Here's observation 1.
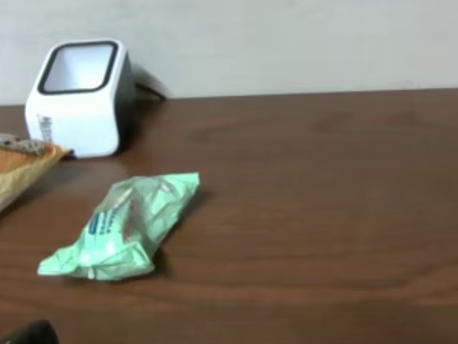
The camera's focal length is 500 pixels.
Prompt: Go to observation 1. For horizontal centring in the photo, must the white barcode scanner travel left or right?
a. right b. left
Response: a

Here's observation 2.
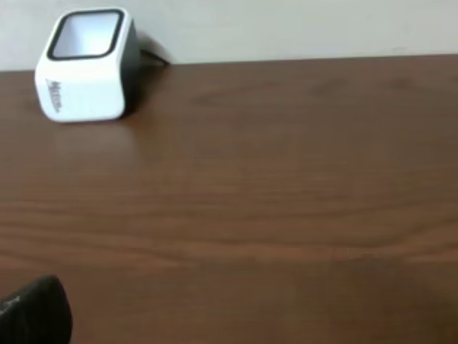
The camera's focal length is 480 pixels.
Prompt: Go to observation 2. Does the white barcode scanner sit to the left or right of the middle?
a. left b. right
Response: a

